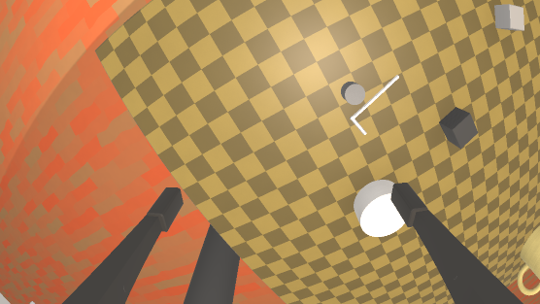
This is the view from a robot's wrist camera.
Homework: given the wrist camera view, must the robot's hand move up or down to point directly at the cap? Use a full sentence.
Per the wrist feed, pointing the jaws at the cap needs a move up.
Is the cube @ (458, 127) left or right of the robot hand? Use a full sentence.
Relative to the gripper, the cube @ (458, 127) is on the right.
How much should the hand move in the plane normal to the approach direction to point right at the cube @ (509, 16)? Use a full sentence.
Along its own axes, the gripper should go toward the cube @ (509, 16) by 19.6 centimeters right and 10.6 centimeters up.
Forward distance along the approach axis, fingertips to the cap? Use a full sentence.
Along the gripper's pointing direction, the cap lies ahead of the fingertips by 9.1 centimeters.
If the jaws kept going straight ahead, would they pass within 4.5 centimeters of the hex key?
no
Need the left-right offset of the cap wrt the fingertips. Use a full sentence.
Measured sideways from the fingers, the position of the cap is 4.9 centimeters right.
